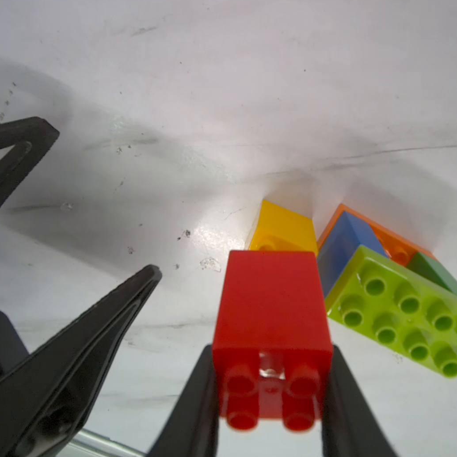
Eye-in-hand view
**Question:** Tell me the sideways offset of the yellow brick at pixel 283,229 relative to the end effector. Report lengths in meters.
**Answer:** The left-right offset of the yellow brick at pixel 283,229 with respect to the end effector is 0.006m right.

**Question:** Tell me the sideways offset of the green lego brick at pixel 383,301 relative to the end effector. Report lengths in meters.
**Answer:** The left-right offset of the green lego brick at pixel 383,301 with respect to the end effector is 0.046m right.

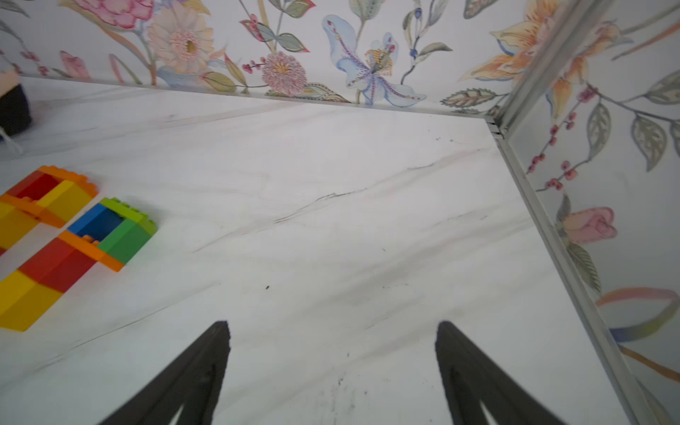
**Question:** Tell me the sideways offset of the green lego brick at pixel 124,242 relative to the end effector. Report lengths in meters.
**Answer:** The left-right offset of the green lego brick at pixel 124,242 with respect to the end effector is 0.240m left.

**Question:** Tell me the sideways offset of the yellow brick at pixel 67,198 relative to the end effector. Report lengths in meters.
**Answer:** The left-right offset of the yellow brick at pixel 67,198 with respect to the end effector is 0.337m left.

